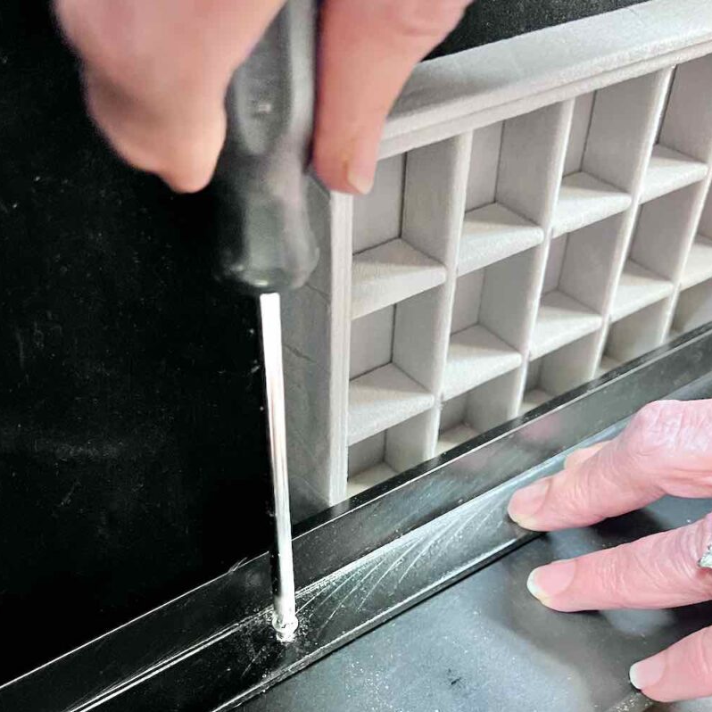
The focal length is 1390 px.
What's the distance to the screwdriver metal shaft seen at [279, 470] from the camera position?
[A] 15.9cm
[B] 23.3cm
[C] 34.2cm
[C]
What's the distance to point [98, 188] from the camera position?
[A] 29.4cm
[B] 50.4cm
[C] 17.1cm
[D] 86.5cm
[A]
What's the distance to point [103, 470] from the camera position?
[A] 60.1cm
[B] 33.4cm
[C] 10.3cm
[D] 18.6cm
[B]
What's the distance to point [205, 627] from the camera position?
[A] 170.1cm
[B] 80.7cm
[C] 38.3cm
[C]
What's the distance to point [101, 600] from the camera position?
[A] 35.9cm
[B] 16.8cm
[A]
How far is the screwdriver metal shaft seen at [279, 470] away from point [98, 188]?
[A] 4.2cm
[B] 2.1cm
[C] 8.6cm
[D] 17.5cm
[C]
